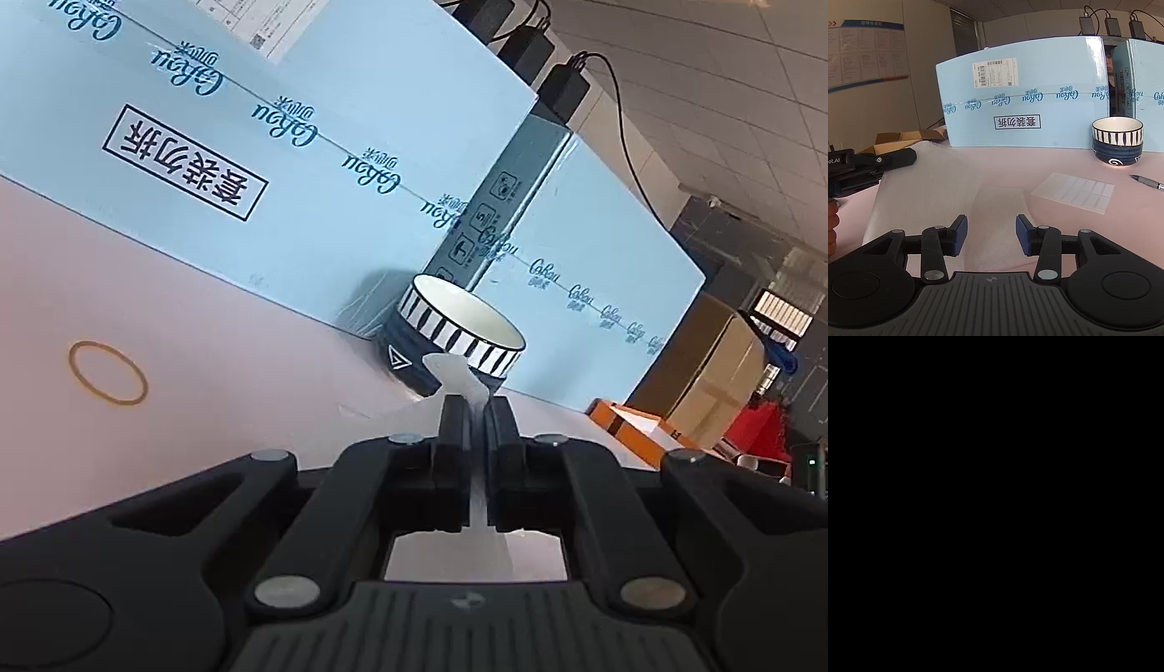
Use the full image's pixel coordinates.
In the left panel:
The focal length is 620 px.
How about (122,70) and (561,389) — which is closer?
(122,70)

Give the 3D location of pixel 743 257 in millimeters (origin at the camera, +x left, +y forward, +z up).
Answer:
(-3304, 5641, 730)

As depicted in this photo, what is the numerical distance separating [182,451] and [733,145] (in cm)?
535.0

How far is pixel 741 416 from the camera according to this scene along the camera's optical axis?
1.561 meters

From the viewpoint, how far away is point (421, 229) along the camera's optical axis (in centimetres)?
55.7

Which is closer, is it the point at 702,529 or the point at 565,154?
the point at 702,529

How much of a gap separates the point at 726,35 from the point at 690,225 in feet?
10.514

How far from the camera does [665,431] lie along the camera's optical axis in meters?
1.080

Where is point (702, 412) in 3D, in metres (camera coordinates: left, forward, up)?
(-0.616, 1.245, -0.178)

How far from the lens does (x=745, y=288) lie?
5622 millimetres

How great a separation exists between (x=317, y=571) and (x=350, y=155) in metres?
0.456

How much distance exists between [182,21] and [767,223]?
20.989ft

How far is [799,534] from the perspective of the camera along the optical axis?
0.065m

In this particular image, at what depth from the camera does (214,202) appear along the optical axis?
45.6 cm

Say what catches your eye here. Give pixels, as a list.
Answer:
- rubber band [106,373]

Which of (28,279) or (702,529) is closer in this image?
(702,529)

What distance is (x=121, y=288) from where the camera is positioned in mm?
356

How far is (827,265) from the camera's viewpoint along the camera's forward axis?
199.83 inches
